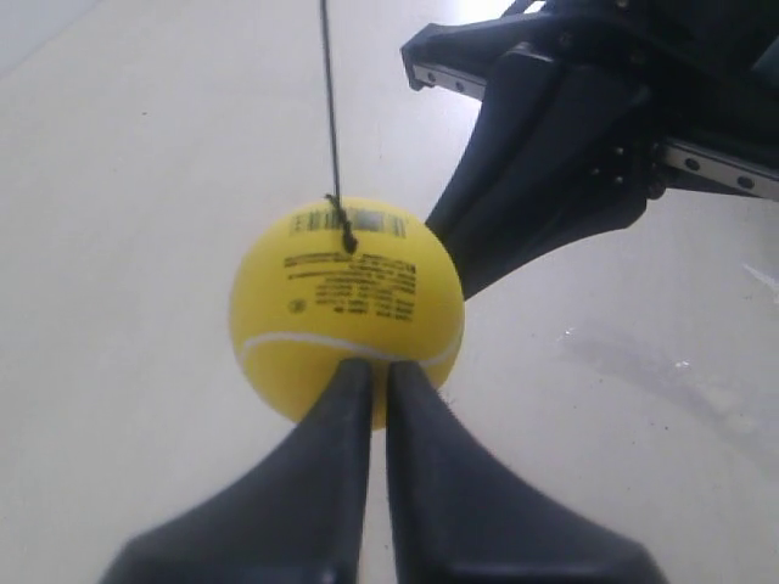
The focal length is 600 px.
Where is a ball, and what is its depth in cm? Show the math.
Location: (347, 305)
Edge pixels: (230, 330), (457, 275)
Size in the image = √((457 − 230)² + (330 − 275)²) = 234 px
Actual size ≈ 5.3 cm
Distance from the camera = focal length × actual size / size in the image = 600 × 5.3 / 234 = 13.6 cm
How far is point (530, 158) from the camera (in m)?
0.165
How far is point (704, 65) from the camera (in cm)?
15.5
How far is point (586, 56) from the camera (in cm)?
17.2
